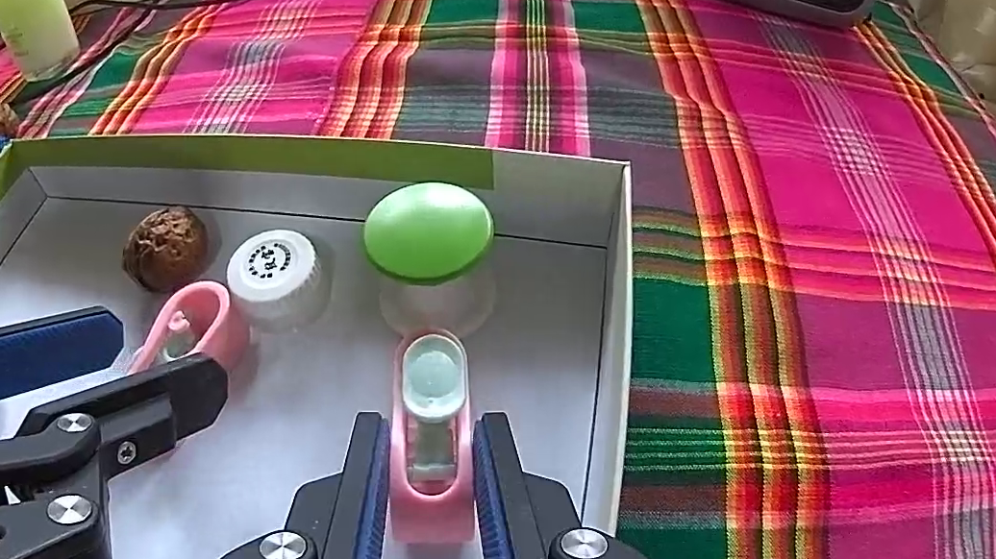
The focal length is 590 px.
In comparison with the pink-and-mint clip @ (x=431, y=438), is the walnut positioned left or right in the photo?
Left.
To end up at the pink clip @ (x=197, y=328), should the pink-and-mint clip @ (x=431, y=438) be nudged left or right?
Left.
From the camera's view, to reach the green-topped knob, which way must the pink clip @ (x=197, y=328) travel horizontally?
Right.
State which way the white jar lid must move sideways for it to be horizontally centred in the photo.
Right.
Hey, in this wrist-cam shot, is the pink-and-mint clip @ (x=431, y=438) down or up from the pink clip @ (x=197, y=328)?
Down.
With respect to the picture, does the pink-and-mint clip @ (x=431, y=438) head down or up to reach the walnut?
Up.
